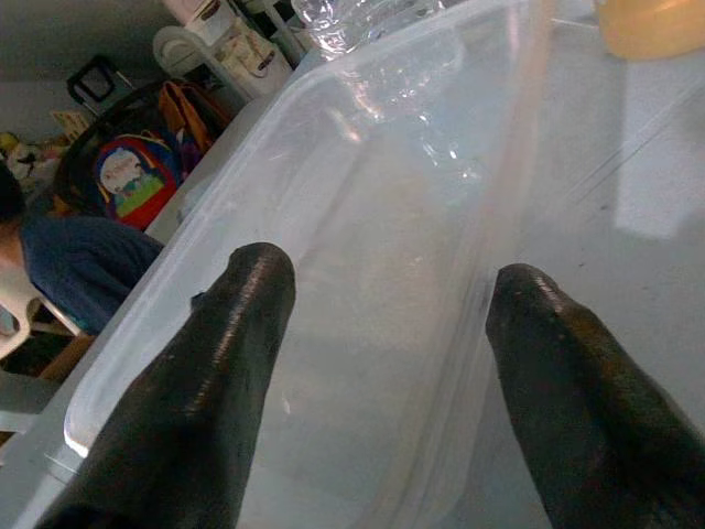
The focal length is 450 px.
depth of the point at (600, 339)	6.8 centimeters
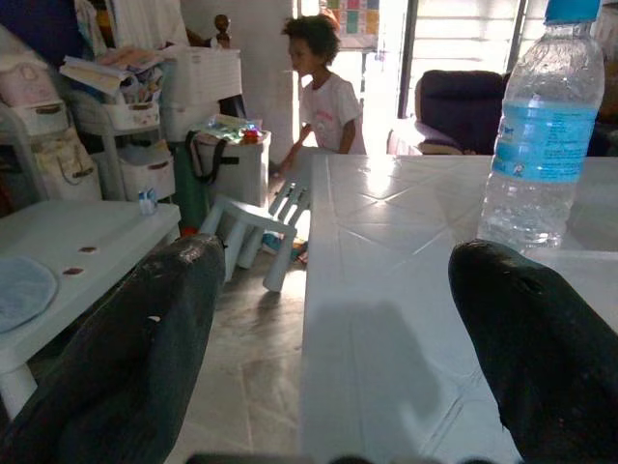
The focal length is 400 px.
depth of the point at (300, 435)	19.6 centimeters
